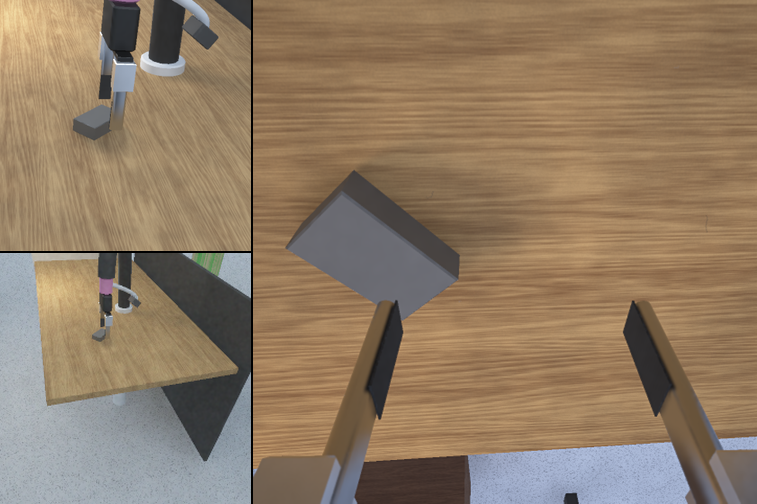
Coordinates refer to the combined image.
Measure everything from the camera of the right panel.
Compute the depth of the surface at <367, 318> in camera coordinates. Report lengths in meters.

0.231 m.

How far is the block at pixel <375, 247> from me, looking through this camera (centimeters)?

17.3 cm.

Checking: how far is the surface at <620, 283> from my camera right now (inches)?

8.9 in.

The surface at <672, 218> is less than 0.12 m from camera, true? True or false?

False.

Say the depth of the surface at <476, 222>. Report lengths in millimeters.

194 mm.

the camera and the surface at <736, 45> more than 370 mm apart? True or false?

False.

